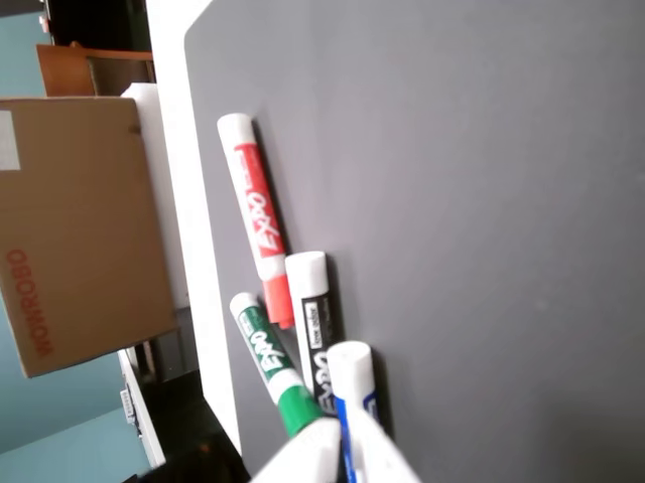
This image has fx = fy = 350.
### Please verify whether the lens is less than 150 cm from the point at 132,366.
no

